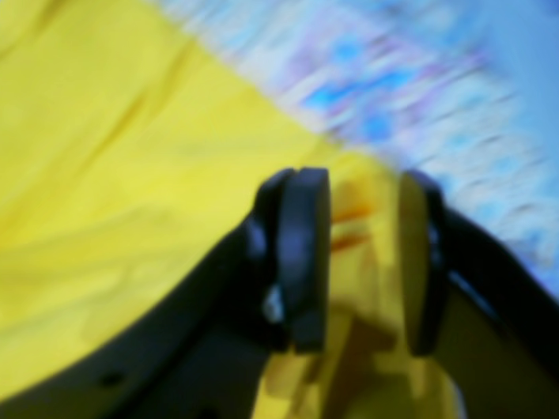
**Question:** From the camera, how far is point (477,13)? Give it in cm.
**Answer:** 24.7

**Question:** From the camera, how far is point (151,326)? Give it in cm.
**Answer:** 7.2

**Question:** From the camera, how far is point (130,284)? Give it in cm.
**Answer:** 19.8

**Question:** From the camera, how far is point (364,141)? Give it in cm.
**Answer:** 22.1

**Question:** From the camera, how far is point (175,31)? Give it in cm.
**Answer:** 23.9

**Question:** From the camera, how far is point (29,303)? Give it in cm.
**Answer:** 19.7

